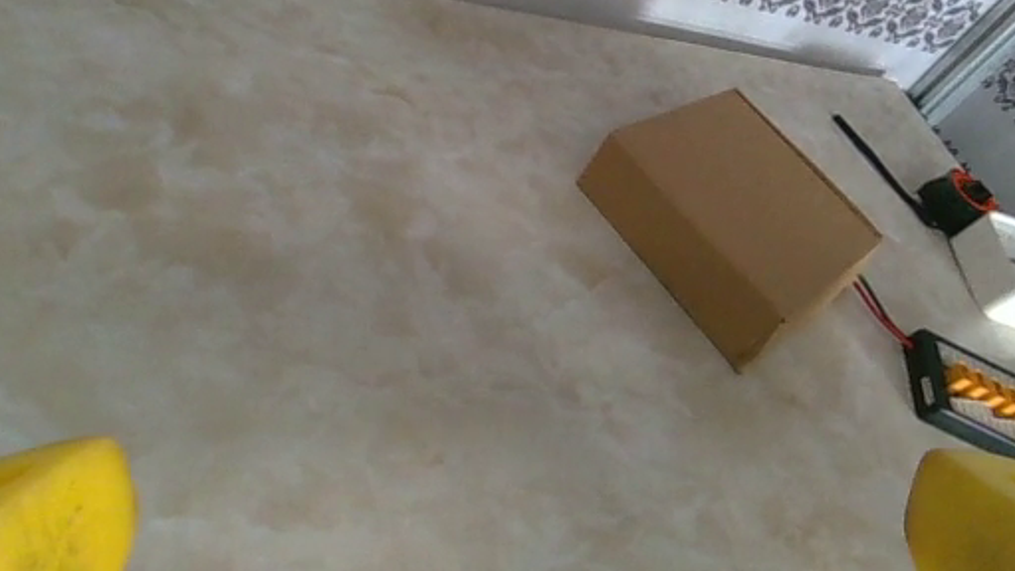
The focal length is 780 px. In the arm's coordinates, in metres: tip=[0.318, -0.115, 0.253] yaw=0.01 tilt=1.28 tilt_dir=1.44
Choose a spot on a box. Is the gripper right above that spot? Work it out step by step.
Box: at (714, 199)
Where the gripper would land: below the picture
Gap right in the picture ~ 0.212 m
Gap up in the picture ~ 0.302 m
Picture right, in the arm's axes = (cos(yaw), sin(yaw)) = (cos(0.01), sin(0.01)) = (1.000, 0.010)
Picture up, in the arm's axes = (-sin(yaw), cos(yaw)) = (-0.010, 1.000)
Move = gap right * picture right + gap up * picture up = 0.212 * (1.000, 0.010) + 0.302 * (-0.010, 1.000) = (0.209, 0.304) m
Target = tip + move = (0.318, -0.115) + (0.209, 0.304) = (0.527, 0.189) m
Length of the move = sqrt(0.209**2 + 0.304**2) = 0.369 m
Lined up (within 0.02 m)? 0.369 >= 0.02, so no
